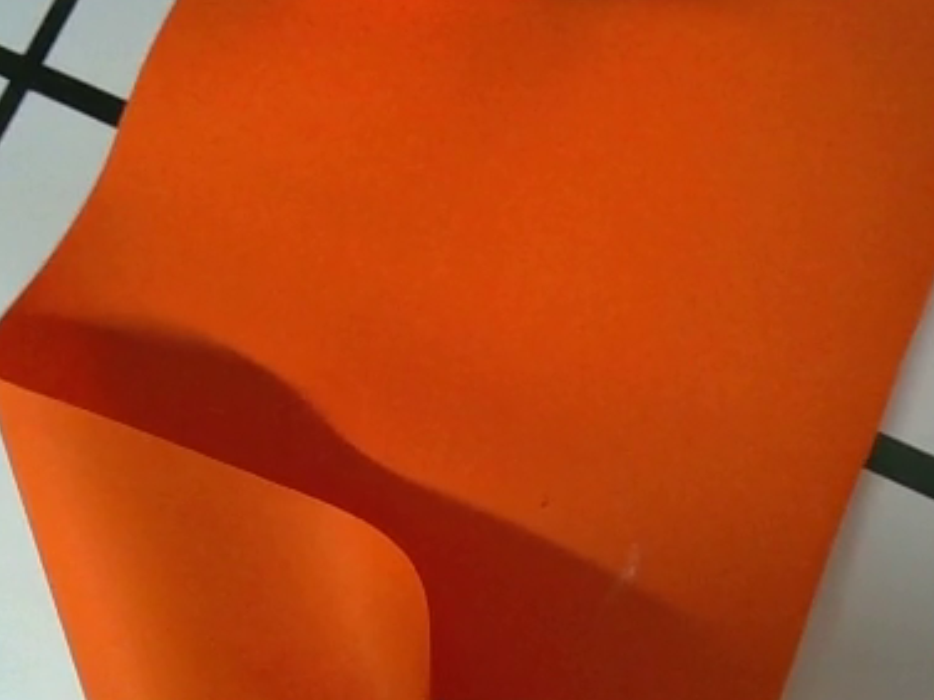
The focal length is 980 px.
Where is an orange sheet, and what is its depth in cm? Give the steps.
Position in the image: (450, 356)
Edge pixels: (123, 131), (880, 410)
Apparent size = √((880 − 123)² + (410 − 131)²) = 807 px
Real size ≈ 9.7 cm
Distance = focal length × real size ÷ apparent size = 980 × 9.7 ÷ 807 = 11.8 cm
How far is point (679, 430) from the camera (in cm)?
10.2
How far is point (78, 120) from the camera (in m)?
0.130
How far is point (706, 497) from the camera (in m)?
0.101
